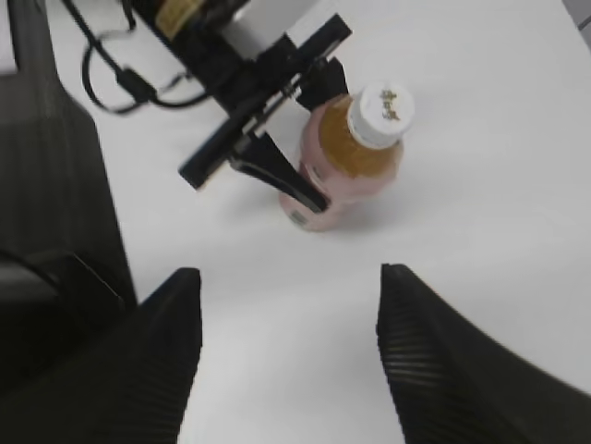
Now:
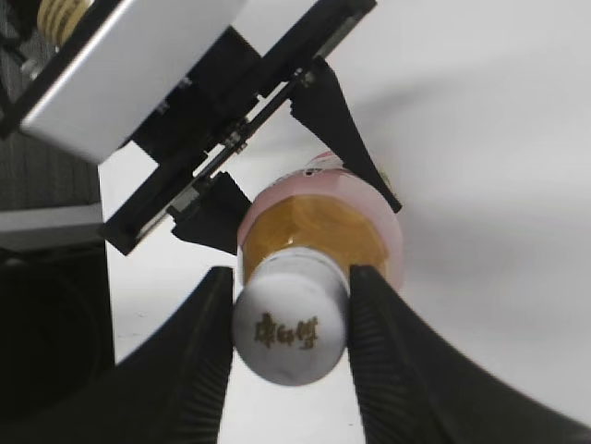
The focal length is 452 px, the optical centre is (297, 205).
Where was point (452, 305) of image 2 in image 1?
[397, 241]
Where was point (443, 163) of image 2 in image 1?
hidden
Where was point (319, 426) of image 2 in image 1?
[321, 341]
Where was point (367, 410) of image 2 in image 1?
on the gripper
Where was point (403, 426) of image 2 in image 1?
on the gripper
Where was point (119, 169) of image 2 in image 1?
[130, 168]
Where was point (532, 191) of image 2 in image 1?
[433, 163]
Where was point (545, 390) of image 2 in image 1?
[464, 288]
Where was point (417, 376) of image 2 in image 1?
on the gripper
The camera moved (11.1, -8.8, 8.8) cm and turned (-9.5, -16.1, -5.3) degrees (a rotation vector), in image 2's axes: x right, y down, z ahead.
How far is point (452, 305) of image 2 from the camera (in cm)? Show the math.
Match in image 1: (397, 241)
Lens distortion: small
With the camera's turn undone = (397, 241) rotated by (9.5, 16.1, 5.3) degrees = (542, 182)
Disparity in y = 182 - 305 = -123 px
Pixels from centre = 182 - 205 = -23 px
Depth = (focal length · move down - pixels from centre · move ahead) / disparity = (452 · (-8.8) - (-23) · 8.8) / (-123) = (-3977.6 - (-202.4)) / (-123) = -3775.2 / (-123) = 30.7 cm
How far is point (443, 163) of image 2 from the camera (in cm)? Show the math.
Match in image 1: hidden, so can't triangulate
Depth ≈ 32.4 cm
